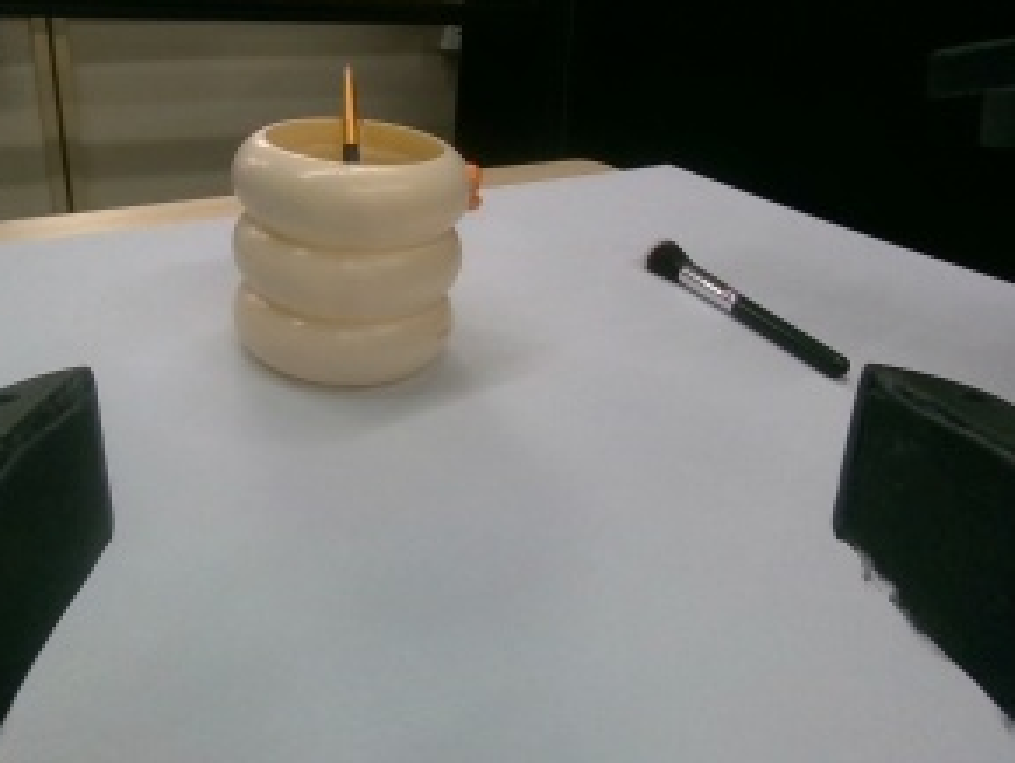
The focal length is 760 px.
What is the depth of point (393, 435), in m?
0.307
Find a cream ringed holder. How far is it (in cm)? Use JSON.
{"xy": [348, 250], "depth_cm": 30.2}
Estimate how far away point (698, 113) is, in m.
1.321
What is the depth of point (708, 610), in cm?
24.0
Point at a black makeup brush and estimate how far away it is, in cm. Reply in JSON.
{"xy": [750, 306], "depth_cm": 43.1}
